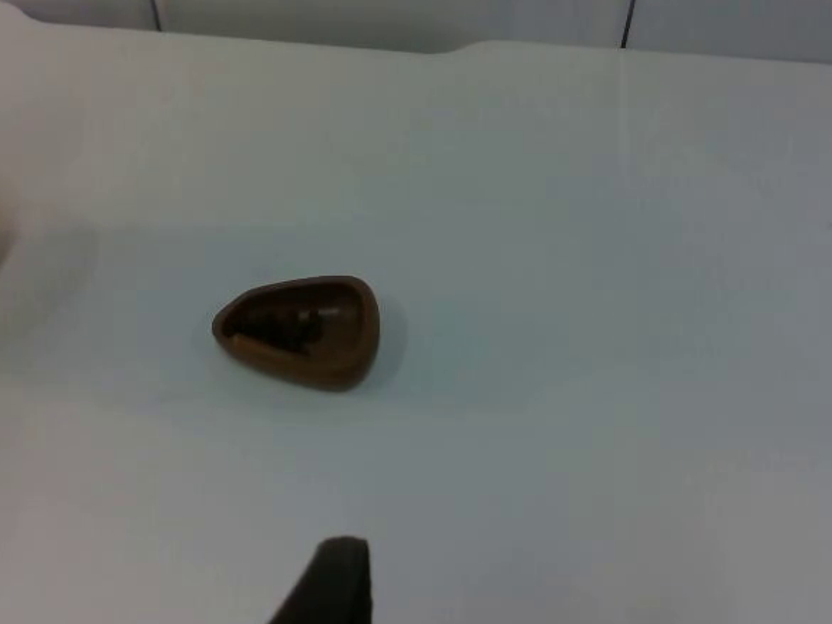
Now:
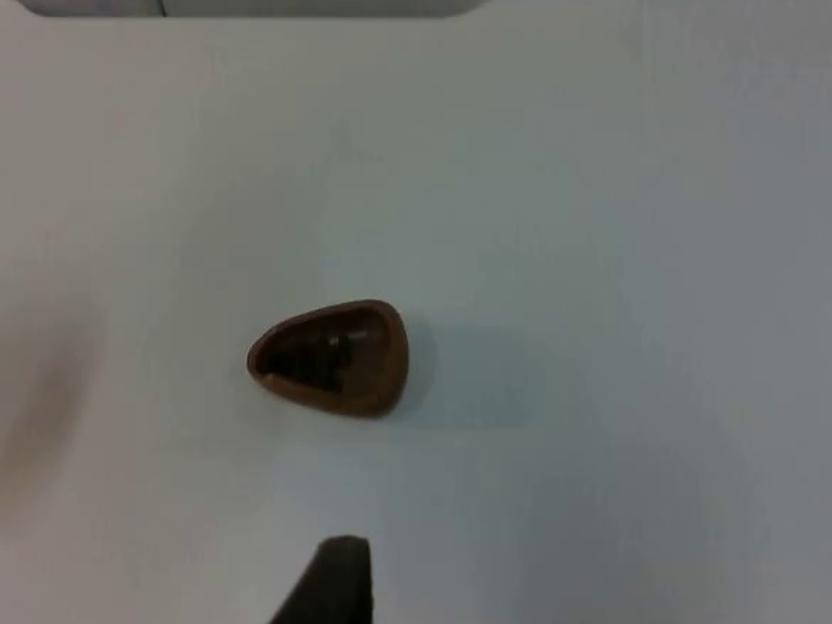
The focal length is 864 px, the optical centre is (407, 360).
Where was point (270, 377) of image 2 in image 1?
[236, 339]
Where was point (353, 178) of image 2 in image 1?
[334, 179]
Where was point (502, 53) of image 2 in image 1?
[486, 87]
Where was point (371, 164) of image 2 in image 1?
[353, 168]
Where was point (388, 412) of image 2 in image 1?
[356, 386]
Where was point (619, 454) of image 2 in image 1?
[590, 439]
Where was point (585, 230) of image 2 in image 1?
[560, 240]
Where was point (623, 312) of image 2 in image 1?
[597, 312]
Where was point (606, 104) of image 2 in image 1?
[583, 136]
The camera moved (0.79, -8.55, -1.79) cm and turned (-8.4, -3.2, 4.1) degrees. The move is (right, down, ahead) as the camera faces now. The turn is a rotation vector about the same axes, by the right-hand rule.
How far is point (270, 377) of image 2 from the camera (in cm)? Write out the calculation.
Match in image 1: (236, 339)
Lens distortion: small
With the camera's turn undone = (236, 339) rotated by (8.4, 3.2, -4.1) degrees = (278, 222)
Parallax in y = 222 - 377 = -155 px
Pixels from centre = 222 - 360 = -138 px
Depth = (focal length * move down - pixels from centre * move ahead) / parallax = (864 * (-8.55) - (-138) * (-1.79)) / (-155) = (-7387.2 - 247.02) / (-155) = -7634.22 / (-155) = 49.3 cm
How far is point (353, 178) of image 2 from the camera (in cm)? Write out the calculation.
Match in image 1: (334, 179)
Lens distortion: small
With the camera's turn undone = (334, 179) rotated by (8.4, 3.2, -4.1) degrees = (363, 47)
Parallax in y = 47 - 178 = -131 px
Pixels from centre = 47 - 360 = -313 px
Depth = (focal length * move down - pixels from centre * move ahead) / parallax = (864 * (-8.55) - (-313) * (-1.79)) / (-131) = (-7387.2 - 560.27) / (-131) = -7947.47 / (-131) = 60.7 cm
